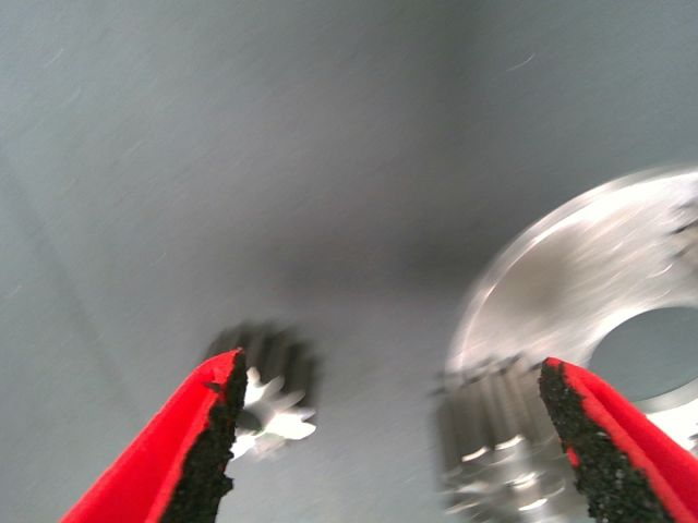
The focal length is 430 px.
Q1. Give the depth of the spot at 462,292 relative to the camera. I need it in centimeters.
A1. 13.6 centimeters.

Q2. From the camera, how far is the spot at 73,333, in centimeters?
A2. 15.0 centimeters.

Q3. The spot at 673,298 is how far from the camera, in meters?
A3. 0.132 meters.

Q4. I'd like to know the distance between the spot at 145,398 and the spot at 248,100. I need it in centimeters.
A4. 12.3 centimeters.

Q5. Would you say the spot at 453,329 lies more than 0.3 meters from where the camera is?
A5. No.

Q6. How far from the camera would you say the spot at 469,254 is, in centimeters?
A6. 12.9 centimeters.

